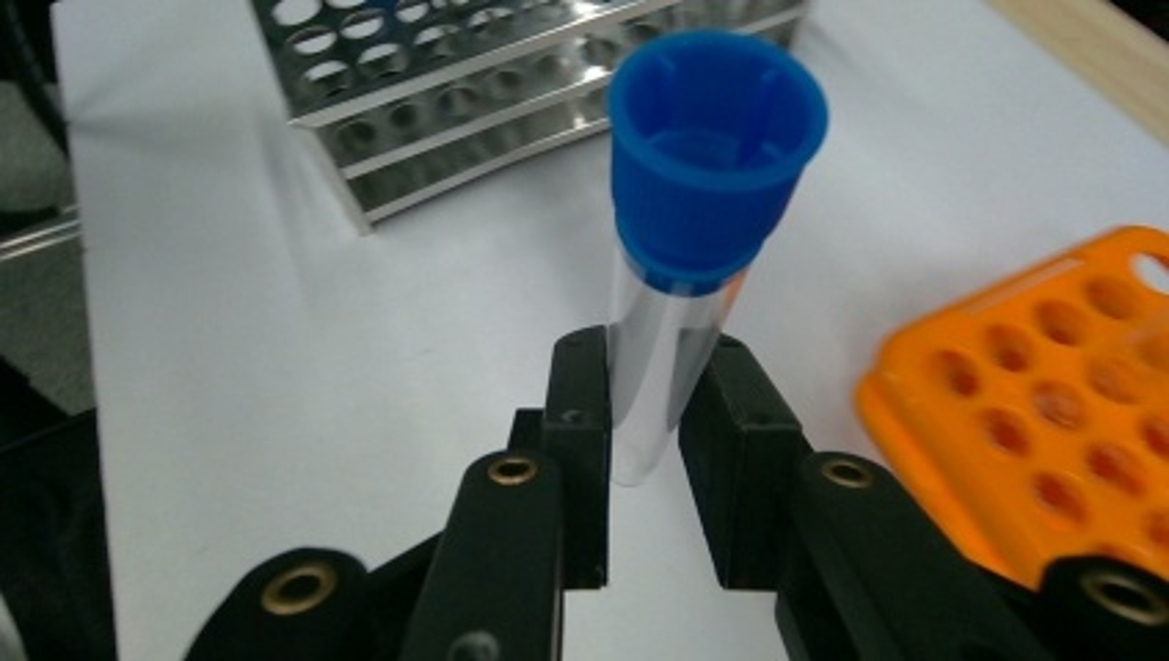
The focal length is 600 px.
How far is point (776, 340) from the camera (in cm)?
25.4
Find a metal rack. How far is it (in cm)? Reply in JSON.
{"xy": [448, 119], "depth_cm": 25.9}
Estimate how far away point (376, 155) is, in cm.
25.2
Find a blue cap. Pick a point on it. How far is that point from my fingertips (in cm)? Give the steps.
Where the fingertips would meet: at (630, 376), depth ≈ 11.2 cm
Blue cap: at (715, 103), depth ≈ 5.2 cm
Forward = object depth − fingertip depth = 5.2 − 11.2 = -6.0 cm
Right of the fingertips ≈ 0.3 cm
Down from the fingertips ≈ -2.8 cm
Total distance = √(forward² + right² + down²) = √((-6.0)² + 0.3² + (-2.8)²) = 6.6 cm
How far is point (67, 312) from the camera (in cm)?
106.5
